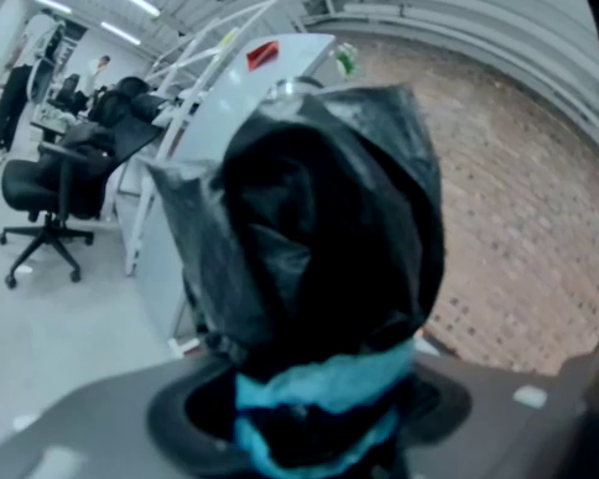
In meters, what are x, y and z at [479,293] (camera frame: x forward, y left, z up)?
(0.643, -0.853, -0.247)

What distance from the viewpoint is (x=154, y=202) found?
85.3 centimetres

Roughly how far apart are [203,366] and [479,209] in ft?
3.67

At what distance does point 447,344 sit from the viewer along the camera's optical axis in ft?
2.23

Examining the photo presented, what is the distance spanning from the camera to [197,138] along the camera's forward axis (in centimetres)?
71.4

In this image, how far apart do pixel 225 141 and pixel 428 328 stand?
1202mm

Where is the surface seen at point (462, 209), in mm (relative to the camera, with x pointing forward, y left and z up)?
(722, -784, 158)

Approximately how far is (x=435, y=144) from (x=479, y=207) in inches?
15.79

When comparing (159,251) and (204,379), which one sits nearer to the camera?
(204,379)

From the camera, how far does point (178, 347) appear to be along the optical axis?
772 millimetres

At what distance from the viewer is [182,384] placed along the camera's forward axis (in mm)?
50

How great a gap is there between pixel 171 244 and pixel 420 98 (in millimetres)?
1531

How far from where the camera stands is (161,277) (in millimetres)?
764

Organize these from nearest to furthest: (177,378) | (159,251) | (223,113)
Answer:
(177,378) < (223,113) < (159,251)

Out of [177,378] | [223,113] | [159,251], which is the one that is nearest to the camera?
[177,378]

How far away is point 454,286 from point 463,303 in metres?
0.10

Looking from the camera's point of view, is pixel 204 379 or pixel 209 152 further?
pixel 209 152

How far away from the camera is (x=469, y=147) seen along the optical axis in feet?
2.34

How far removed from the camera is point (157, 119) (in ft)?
2.58

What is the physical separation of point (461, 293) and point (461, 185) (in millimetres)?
538

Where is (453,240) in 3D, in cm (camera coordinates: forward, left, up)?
(73.1, -73.3, 0.5)

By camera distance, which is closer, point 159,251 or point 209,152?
point 209,152

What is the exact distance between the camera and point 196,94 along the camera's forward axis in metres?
0.74
